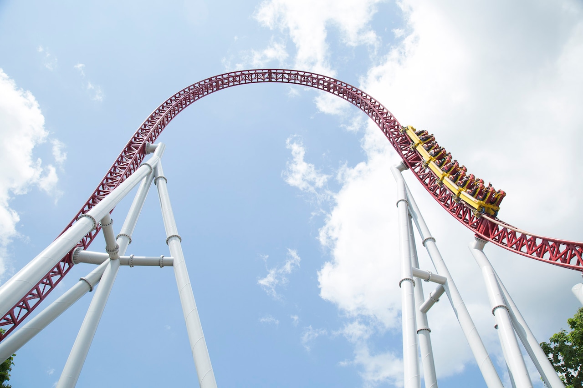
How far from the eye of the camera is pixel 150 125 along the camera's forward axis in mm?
14586

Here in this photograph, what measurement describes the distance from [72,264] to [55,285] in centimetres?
60

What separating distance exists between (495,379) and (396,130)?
10.4m

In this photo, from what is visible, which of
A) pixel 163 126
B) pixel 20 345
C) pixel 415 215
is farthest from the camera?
pixel 163 126

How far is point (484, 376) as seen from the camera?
738cm

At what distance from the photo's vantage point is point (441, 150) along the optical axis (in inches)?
508

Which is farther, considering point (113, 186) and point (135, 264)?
point (113, 186)

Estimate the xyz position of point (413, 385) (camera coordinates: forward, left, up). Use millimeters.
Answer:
(6852, -2190, -3425)

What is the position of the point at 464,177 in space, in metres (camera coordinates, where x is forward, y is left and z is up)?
(11.43, -5.16, 0.49)

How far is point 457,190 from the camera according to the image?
11406mm

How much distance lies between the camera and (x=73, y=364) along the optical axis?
7.11 meters

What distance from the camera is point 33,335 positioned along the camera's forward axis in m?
7.49

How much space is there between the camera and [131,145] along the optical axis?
13.3 m

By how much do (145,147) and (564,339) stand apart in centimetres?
1708

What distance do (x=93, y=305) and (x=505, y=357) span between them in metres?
8.53

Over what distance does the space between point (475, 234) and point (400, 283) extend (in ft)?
10.1

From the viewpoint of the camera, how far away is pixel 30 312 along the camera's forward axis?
8.34 meters

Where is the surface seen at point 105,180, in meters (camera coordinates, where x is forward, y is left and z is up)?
(11.48, 5.57, 0.41)

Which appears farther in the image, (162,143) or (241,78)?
(241,78)

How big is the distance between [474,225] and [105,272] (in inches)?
382

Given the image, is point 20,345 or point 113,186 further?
point 113,186

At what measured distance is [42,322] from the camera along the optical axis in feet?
25.3

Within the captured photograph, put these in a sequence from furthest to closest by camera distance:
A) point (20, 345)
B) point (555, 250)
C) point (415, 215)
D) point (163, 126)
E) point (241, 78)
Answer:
point (241, 78) > point (163, 126) > point (415, 215) > point (555, 250) > point (20, 345)
